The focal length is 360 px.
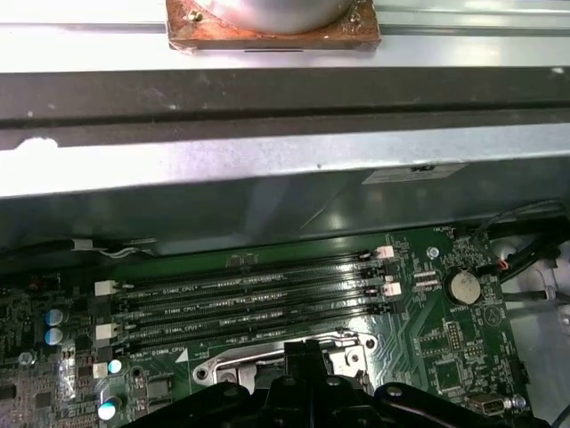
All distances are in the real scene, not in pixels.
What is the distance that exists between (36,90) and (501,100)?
0.078 m

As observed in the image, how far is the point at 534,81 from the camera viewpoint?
0.067 meters

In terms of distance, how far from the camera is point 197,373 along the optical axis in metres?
0.181

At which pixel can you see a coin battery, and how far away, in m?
(463,287), 0.214 m

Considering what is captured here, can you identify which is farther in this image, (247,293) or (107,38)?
(107,38)

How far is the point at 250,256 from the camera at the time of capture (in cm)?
20.0

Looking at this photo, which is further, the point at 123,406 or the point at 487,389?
the point at 487,389

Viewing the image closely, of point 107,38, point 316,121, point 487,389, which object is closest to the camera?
point 316,121

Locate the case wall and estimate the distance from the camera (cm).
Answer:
(268,174), 5.6 cm

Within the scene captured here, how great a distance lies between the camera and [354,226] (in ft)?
0.621

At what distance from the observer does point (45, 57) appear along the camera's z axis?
0.731 ft

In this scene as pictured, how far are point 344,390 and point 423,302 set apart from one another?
124mm

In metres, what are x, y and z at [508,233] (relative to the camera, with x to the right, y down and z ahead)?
(0.163, 0.011, 0.253)

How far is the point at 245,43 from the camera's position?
24.8 cm

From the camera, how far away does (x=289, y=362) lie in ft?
0.437

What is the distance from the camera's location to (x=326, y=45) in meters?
0.261

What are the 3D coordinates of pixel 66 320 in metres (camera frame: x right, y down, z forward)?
(-0.109, 0.052, 0.176)

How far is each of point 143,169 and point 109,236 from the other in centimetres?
10.7

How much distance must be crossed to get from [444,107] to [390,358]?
0.174m
